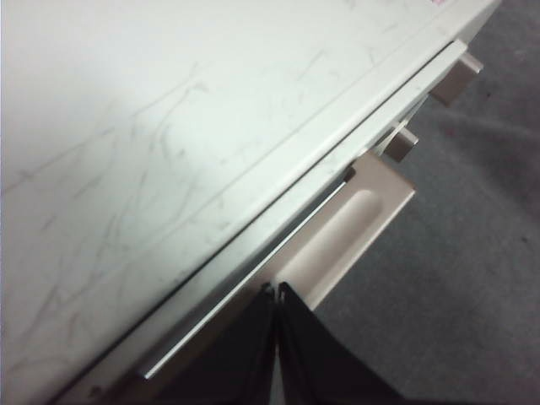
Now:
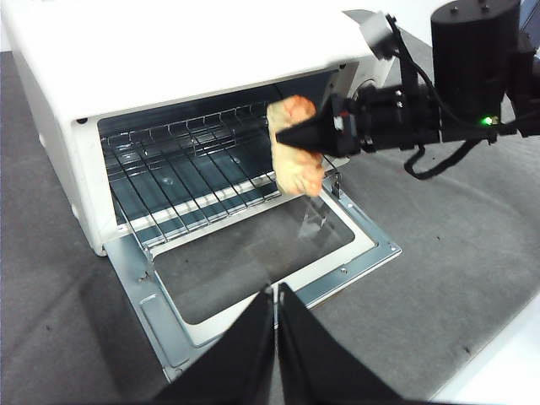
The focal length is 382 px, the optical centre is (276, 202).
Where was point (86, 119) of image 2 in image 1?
out of view
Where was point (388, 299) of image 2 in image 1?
[485, 377]
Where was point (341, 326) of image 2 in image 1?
out of view
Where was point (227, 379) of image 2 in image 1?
on the gripper
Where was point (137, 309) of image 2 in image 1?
out of view
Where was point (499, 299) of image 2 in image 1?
out of view
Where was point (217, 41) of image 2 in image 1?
[138, 95]
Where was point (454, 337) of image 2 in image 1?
out of view
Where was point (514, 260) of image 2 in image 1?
out of view
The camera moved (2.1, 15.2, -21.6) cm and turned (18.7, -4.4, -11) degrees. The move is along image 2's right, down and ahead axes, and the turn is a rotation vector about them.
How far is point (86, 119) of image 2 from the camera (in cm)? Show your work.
Match in image 1: out of view, so can't triangulate
Estimated depth ≈ 26.8 cm
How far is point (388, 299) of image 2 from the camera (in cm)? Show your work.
Match in image 1: (485, 377)
Lens distortion: small
Without the rotation = (485, 377) rotated by (-18.7, 4.4, 11) degrees = (527, 637)
Disparity in y = 637 − 299 = 338 px
Pixels from centre = 637 − 202 = 435 px
Depth = (focal length × move down − pixels from centre × move ahead) ÷ disparity = (382 × 15.2 − 435 × (-21.6)) ÷ 338 = (5806.4 − (-9396)) ÷ 338 = 15202.4 ÷ 338 = 45.0 cm
